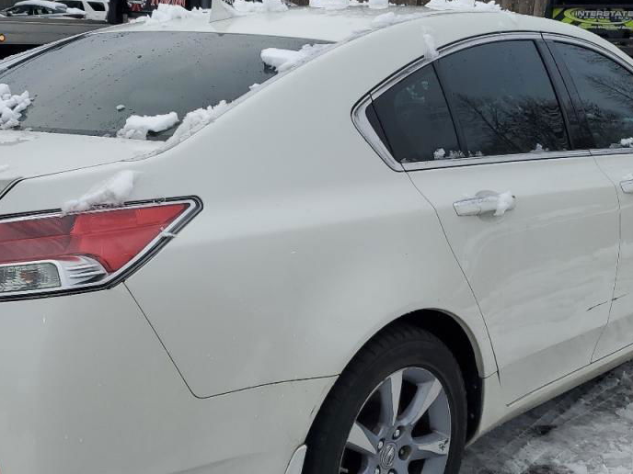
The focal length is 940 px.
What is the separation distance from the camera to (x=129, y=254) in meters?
2.04

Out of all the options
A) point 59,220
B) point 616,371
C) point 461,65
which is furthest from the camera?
point 616,371

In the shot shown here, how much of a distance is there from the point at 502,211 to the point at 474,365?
0.49 metres

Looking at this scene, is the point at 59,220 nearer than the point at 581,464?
Yes

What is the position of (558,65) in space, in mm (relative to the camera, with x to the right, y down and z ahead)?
(903, -638, 3554)

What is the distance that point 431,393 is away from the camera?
2.74 metres

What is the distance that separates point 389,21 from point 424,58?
176 millimetres

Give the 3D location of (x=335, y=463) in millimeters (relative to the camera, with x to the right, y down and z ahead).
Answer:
(49, 592, 2419)

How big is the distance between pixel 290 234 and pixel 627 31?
1591 centimetres

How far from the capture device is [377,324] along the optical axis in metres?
2.44

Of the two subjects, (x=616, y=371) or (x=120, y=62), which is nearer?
(x=120, y=62)

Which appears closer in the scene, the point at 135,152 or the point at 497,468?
the point at 135,152

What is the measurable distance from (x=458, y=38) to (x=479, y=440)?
159 cm

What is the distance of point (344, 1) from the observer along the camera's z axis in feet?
11.6

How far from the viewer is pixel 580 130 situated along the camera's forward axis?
139 inches

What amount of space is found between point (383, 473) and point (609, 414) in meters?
1.73

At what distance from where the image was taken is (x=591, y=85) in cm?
371

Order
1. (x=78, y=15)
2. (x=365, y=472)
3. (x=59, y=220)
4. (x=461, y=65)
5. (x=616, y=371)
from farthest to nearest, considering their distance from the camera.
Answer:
(x=78, y=15) → (x=616, y=371) → (x=461, y=65) → (x=365, y=472) → (x=59, y=220)

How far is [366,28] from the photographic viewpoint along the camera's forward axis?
2.94 metres

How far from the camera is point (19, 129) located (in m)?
2.74

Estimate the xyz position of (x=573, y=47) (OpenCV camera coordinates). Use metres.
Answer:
(0.99, -0.73, 3.69)

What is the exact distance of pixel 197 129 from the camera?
7.71ft

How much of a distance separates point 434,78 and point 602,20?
15207 millimetres
